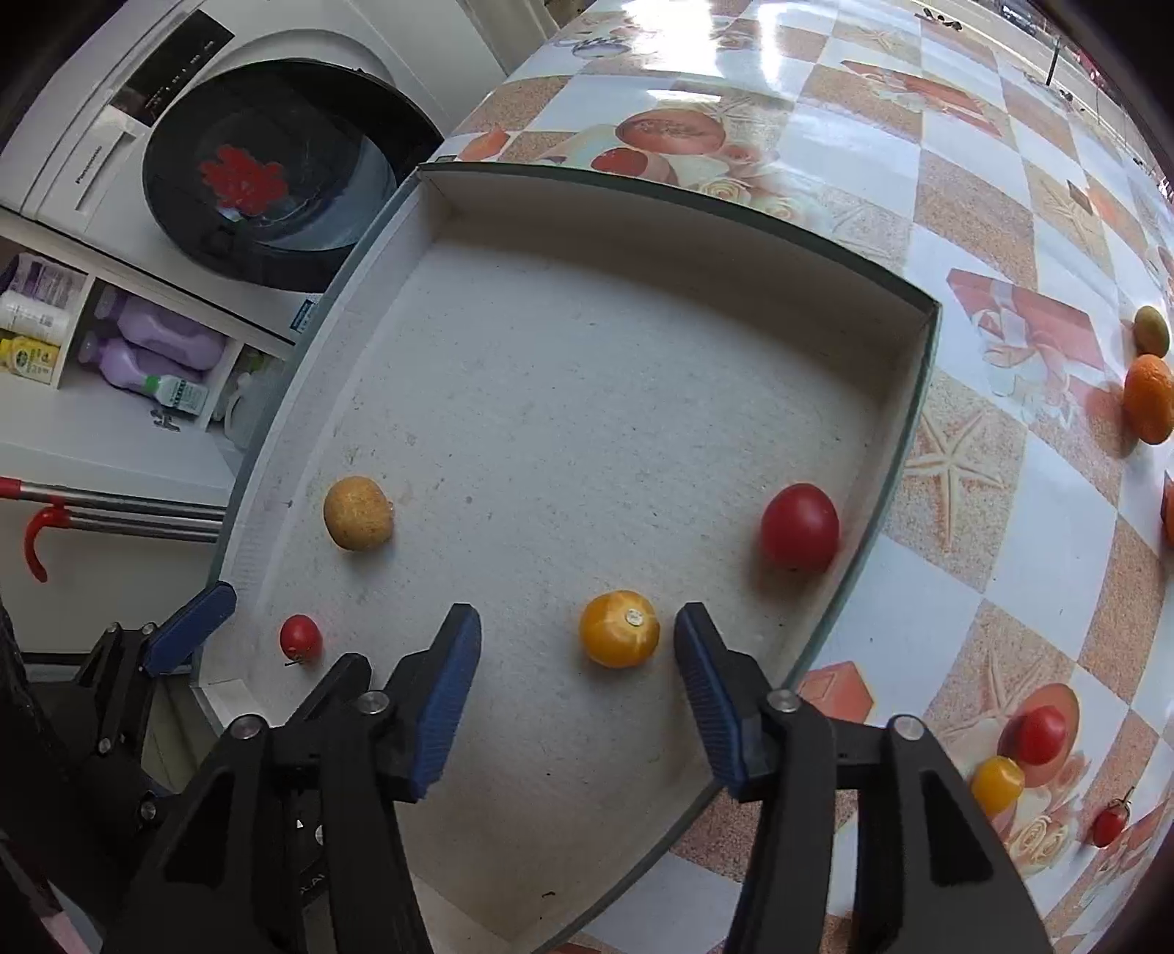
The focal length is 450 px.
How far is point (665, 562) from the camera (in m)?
0.132
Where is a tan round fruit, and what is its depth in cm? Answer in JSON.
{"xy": [358, 512], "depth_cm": 14.0}
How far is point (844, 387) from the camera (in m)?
0.121
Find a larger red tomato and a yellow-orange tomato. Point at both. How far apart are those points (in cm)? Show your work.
Larger red tomato: pixel (798, 527), depth ≈ 10.7 cm
Yellow-orange tomato: pixel (618, 628), depth ≈ 11.9 cm
Offset in the image plane ≈ 5.4 cm
Depth offset = 11.9 − 10.7 = 1.2 cm
Straight-line distance = √(offset in the image plane² + depth offset²) = √(5.4² + 1.2²) = 5.5 cm
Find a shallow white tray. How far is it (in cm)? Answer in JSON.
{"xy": [661, 213], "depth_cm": 12.6}
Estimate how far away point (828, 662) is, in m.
0.115
